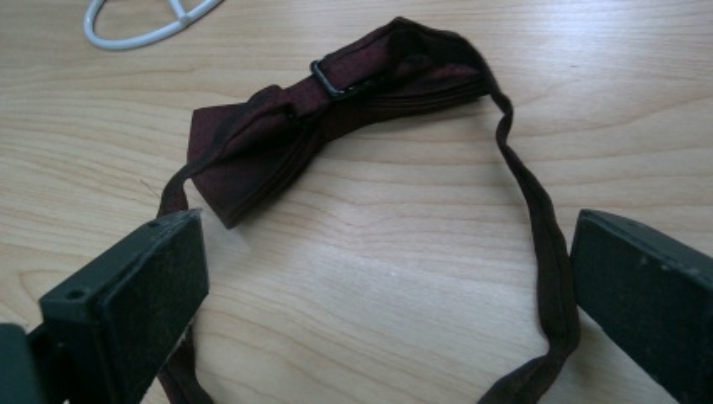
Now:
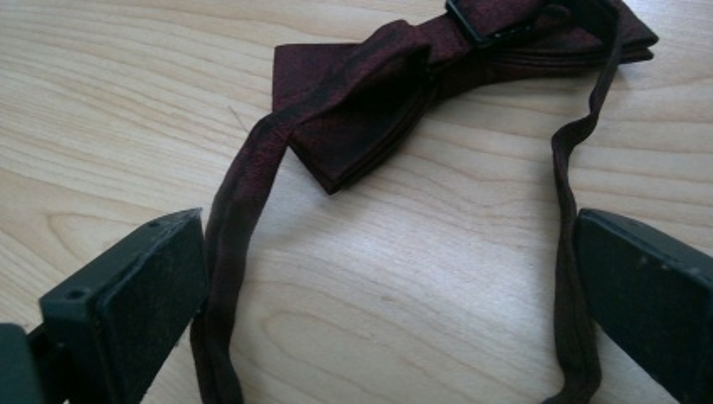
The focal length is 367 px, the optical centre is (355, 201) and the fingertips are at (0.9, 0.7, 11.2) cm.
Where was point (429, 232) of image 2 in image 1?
[315, 254]
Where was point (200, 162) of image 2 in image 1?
[140, 215]
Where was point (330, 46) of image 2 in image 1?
[235, 106]
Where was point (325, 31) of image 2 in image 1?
[245, 93]
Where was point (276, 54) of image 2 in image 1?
[193, 117]
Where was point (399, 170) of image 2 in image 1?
[294, 204]
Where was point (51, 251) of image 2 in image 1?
[20, 304]
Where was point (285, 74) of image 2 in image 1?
[200, 133]
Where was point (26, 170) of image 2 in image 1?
[5, 238]
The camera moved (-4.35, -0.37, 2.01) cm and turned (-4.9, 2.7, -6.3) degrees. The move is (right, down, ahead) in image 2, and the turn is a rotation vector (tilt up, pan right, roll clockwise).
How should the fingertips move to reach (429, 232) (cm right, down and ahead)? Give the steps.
Match in image 1: (315, 254)
Lens distortion: small
With the camera's turn undone = (315, 254) rotated by (4.9, -2.7, 6.3) degrees = (294, 217)
Shift in x = 294 − 429 = -135 px
Pixels from centre = 294 − 355 = -61 px
Depth = (focal length × move right − pixels from centre × move ahead) / shift = (367 × (-4.35) − (-61) × 2.01) / (-135) = (-1596.45 − (-122.61)) / (-135) = -1473.84 / (-135) = 10.9 cm
Right of the camera = (x − centre x) × depth / focal length = (429 − 355) × 10.9 / 367 = 2.2 cm
Down from the camera = (y − centre y) × depth / focal length = (232 − 201) × 10.9 / 367 = 0.9 cm
From the fingertips = (right, down, depth) − fingertips = (2.2, 0.9, 10.9) − (0.9, 0.7, 11.2) = (1.3, 0.2, -0.3) cm
Would closing now pinch that exact spot? yes
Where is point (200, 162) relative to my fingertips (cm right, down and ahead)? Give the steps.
Match in image 1: (140, 215)
Lens distortion: small
With the camera's turn undone = (140, 215) rotated by (4.9, -2.7, 6.3) degrees = (117, 158)
Shift in x = 117 − 200 = -83 px
Pixels from centre = 117 − 355 = -238 px
Depth = (focal length × move right − pixels from centre × move ahead) / shift = (367 × (-4.35) − (-238) × 2.01) / (-83) = (-1596.45 − (-478.38)) / (-83) = -1118.07 / (-83) = 13.5 cm
Right of the camera = (x − centre x) × depth / focal length = (200 − 355) × 13.5 / 367 = -5.7 cm
Down from the camera = (y − centre y) × depth / focal length = (162 − 201) × 13.5 / 367 = -1.4 cm
From the fingertips = (right, down, depth) − fingertips = (-5.7, -1.4, 13.5) − (0.9, 0.7, 11.2) = (-6.6, -2.1, 2.3) cm
Would closing now pinch that exact spot? no
